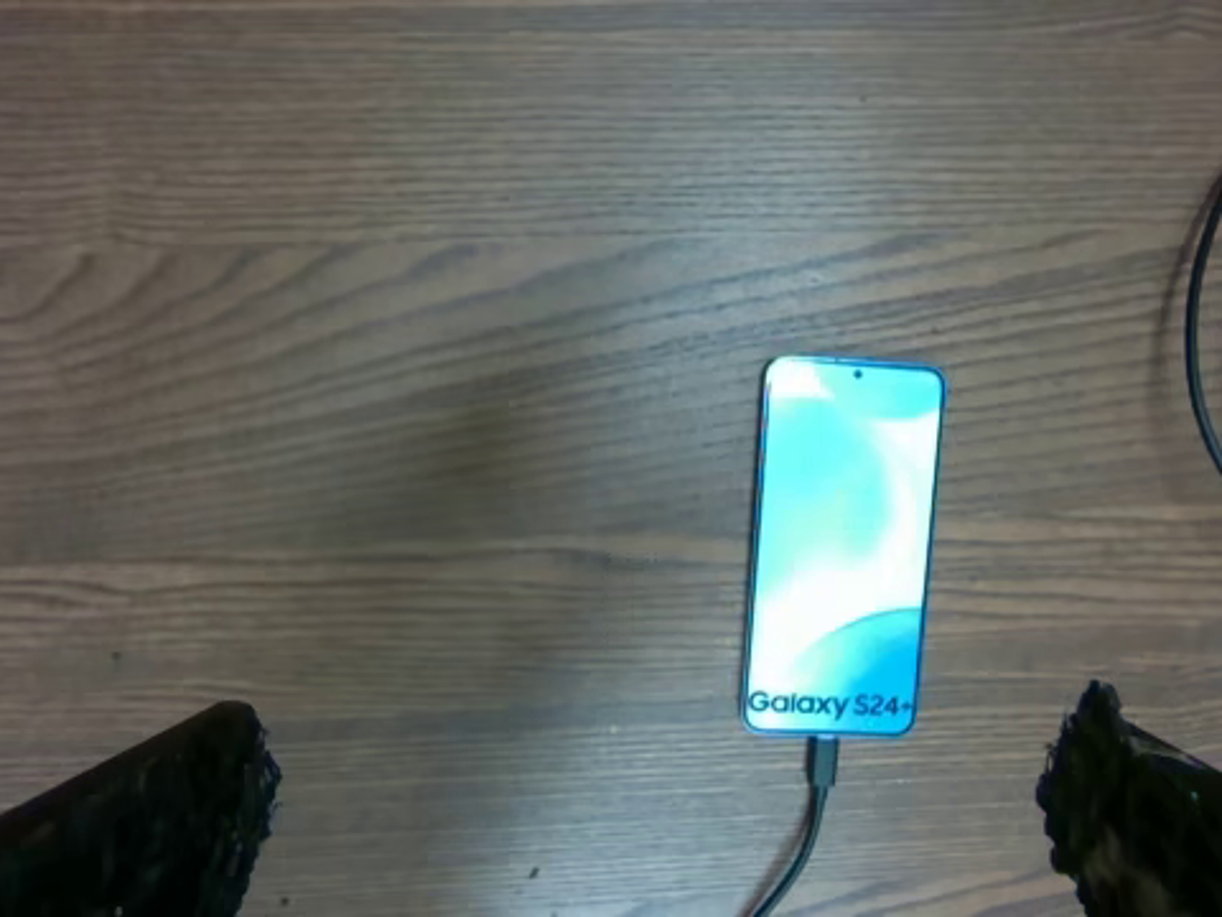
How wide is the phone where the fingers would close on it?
7.4 centimeters
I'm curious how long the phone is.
15.8 centimeters
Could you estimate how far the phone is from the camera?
33.9 centimeters
